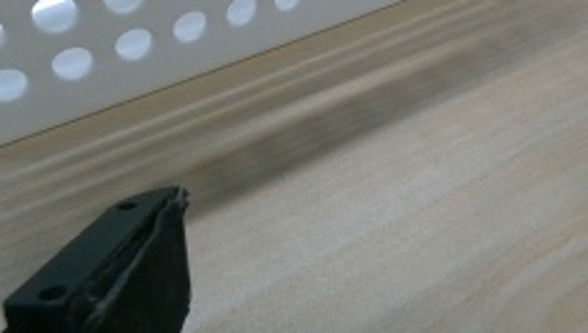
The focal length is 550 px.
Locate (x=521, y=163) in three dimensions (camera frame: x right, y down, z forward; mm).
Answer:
(68, -1, 156)

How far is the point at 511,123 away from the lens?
0.16 meters

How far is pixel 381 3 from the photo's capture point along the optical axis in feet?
0.59

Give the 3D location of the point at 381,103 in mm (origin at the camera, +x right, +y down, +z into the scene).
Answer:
(27, -19, 164)

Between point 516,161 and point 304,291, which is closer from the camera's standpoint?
point 304,291

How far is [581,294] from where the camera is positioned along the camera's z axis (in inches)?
5.23

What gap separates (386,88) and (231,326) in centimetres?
8.6

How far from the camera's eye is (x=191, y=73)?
0.16 m

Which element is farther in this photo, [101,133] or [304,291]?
[101,133]

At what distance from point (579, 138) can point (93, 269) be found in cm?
14.9

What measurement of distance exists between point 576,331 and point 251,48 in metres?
0.12

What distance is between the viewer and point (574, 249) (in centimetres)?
14.0

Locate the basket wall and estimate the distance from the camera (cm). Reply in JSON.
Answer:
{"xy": [73, 13], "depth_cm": 12.3}

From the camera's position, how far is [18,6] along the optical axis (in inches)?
4.49

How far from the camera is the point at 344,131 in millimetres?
157

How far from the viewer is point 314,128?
157mm

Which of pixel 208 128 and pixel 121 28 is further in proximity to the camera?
pixel 208 128

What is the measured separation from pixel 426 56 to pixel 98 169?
0.11m
